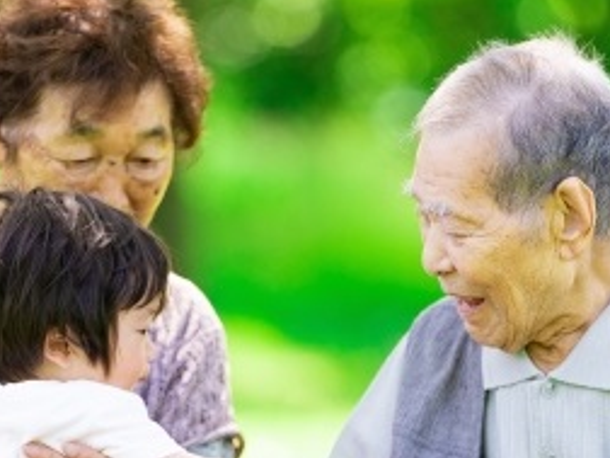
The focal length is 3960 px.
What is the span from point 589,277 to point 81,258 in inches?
34.9

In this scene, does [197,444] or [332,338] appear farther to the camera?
[332,338]

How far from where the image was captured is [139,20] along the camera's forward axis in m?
7.61

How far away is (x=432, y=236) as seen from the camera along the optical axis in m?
6.49

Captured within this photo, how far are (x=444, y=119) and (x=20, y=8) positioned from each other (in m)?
1.40

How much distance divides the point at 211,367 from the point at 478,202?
3.95 ft

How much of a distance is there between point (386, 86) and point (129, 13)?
46001mm

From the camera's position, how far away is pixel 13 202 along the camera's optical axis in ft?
22.1

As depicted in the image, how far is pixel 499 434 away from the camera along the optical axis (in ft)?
22.5

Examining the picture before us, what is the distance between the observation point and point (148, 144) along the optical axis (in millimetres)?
7523

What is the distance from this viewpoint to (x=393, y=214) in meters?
35.3

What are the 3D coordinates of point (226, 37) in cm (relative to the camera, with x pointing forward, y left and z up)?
(5398, 107, 261)

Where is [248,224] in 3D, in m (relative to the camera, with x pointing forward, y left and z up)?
(35.31, 0.51, 0.04)

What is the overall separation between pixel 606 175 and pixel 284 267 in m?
26.3

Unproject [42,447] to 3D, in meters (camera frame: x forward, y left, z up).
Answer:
(6.47, 0.43, -0.36)

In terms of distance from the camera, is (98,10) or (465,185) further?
(98,10)

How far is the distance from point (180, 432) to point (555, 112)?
124cm

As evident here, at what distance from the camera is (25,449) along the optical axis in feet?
21.3

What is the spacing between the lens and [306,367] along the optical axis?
25626 mm

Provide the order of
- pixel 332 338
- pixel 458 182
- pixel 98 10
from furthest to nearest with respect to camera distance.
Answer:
pixel 332 338 → pixel 98 10 → pixel 458 182

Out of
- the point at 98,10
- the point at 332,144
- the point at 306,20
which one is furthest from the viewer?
the point at 306,20

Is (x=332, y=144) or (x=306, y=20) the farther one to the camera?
(x=306, y=20)

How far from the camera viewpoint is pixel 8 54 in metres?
7.54
